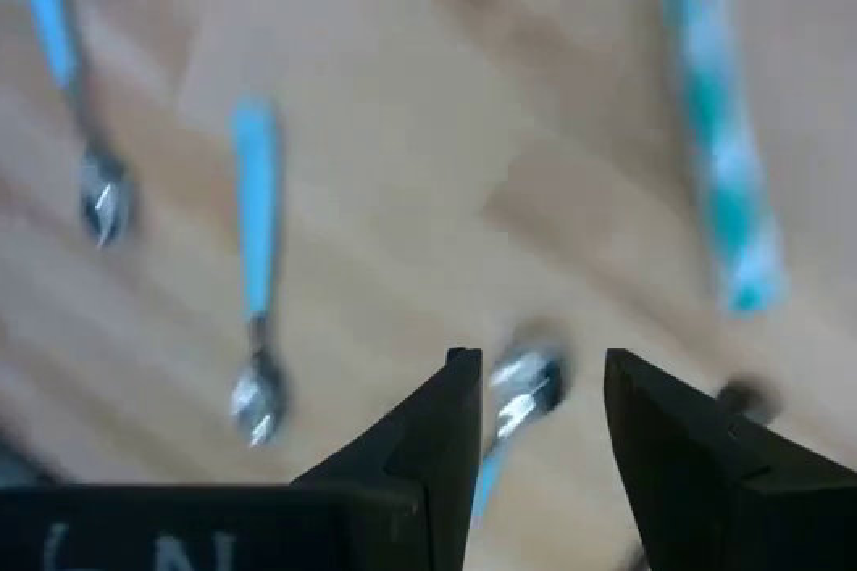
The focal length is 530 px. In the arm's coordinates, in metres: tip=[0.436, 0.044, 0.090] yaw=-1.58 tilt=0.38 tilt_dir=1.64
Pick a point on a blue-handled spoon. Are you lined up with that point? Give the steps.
Blue-handled spoon: at (517, 395)
Spot straight below the gripper: (626, 255)
Error right in the image ≈ -0.036 m
Error up in the image ≈ -0.061 m
Image right, in the arm's axes = (cos(yaw), sin(yaw)) = (cos(-1.58), sin(-1.58)) = (-0.009, -1.000)
Image up, in the arm's axes = (-sin(yaw), cos(yaw)) = (1.000, -0.009)
Move = error right * image right + error up * image up = -0.036 * (-0.009, -1.000) + (-0.061) * (1.000, -0.009) = (-0.061, 0.037) m
Target = tip + move = (0.436, 0.044) + (-0.061, 0.037) = (0.375, 0.081) m
Length of the move = sqrt((-0.061)^2 + 0.037^2) = 0.071 m
Lined up (within 0.02 m)? 0.071 >= 0.02, so no
